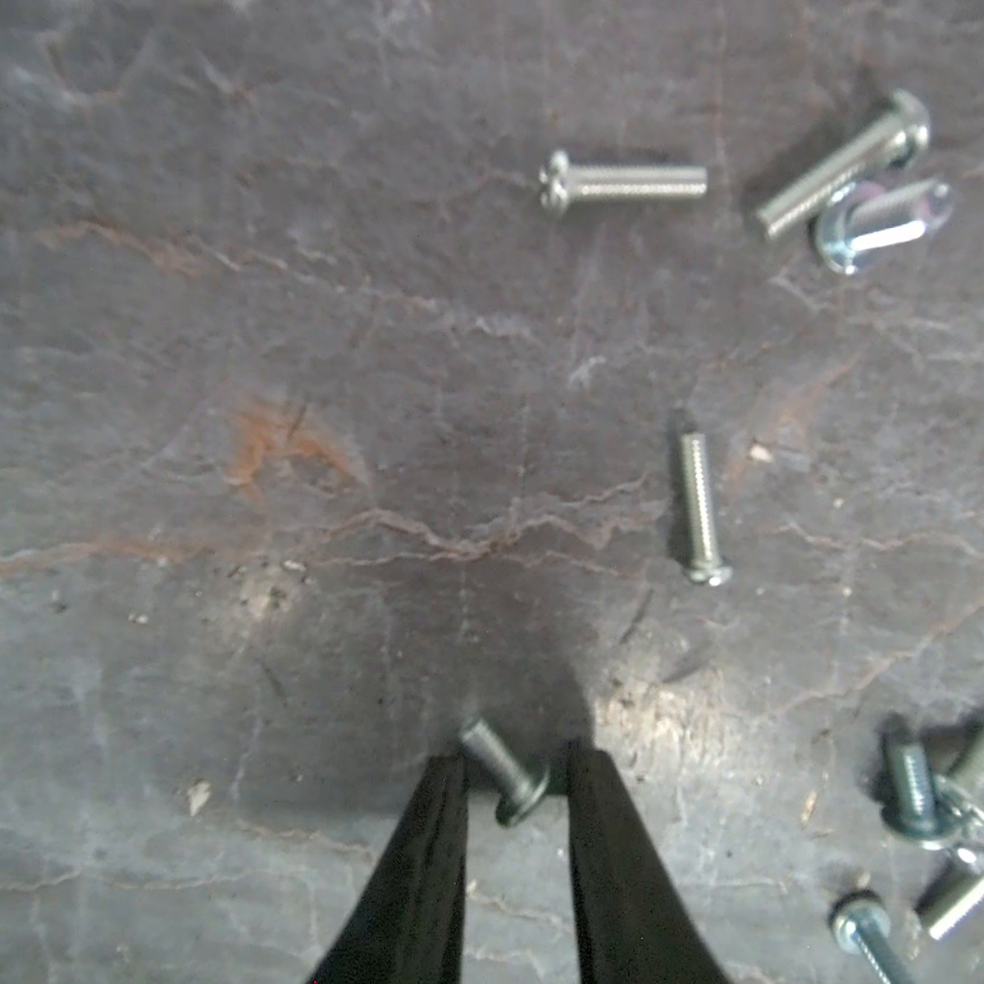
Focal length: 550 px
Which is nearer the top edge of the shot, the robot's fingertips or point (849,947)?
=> the robot's fingertips
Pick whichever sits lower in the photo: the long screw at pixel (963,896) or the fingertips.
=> the long screw at pixel (963,896)
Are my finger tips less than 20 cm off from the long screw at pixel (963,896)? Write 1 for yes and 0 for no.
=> 1
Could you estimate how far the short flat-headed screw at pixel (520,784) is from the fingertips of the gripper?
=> 0.1 in
